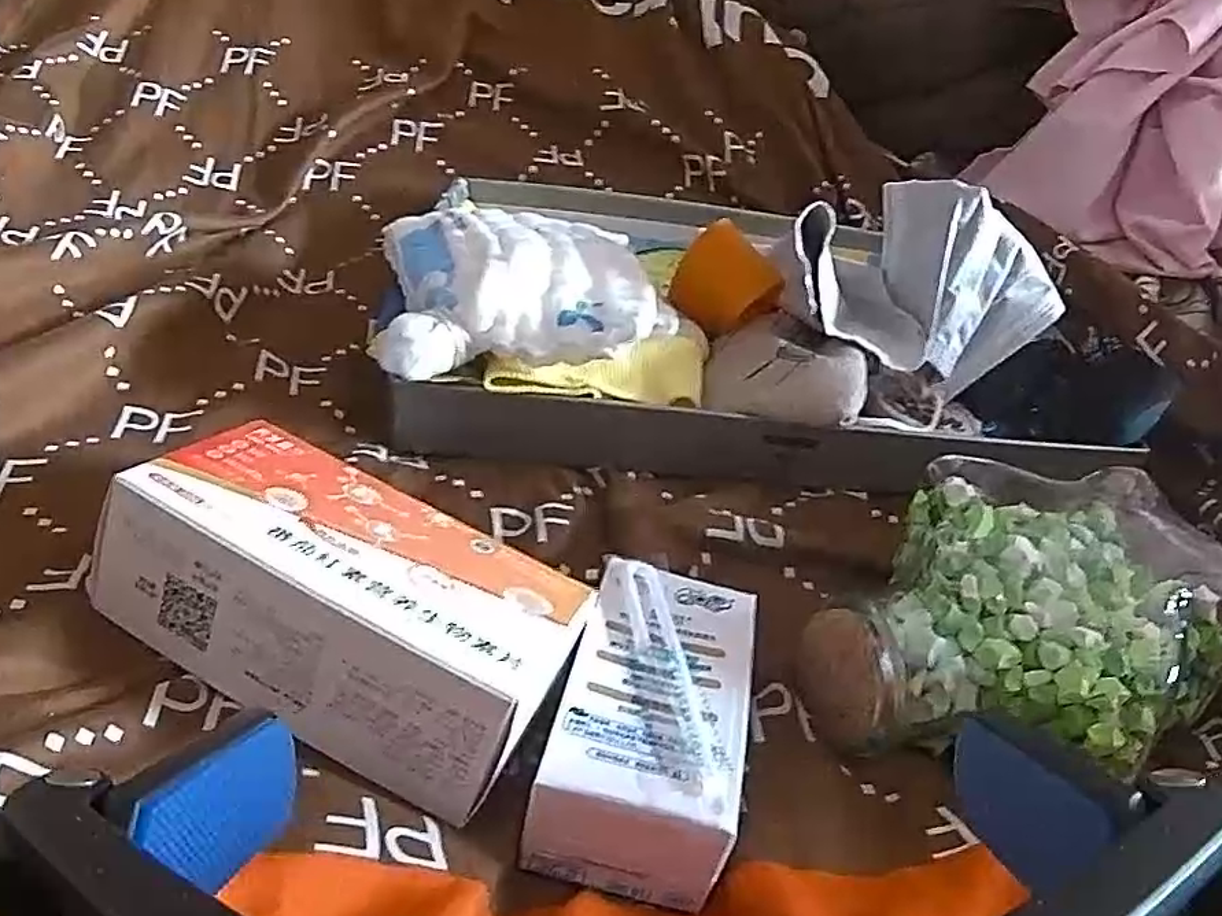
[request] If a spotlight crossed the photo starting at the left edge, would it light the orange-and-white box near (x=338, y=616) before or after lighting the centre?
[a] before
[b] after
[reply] a
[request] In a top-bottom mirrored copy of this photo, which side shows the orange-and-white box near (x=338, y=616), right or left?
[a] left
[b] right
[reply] a
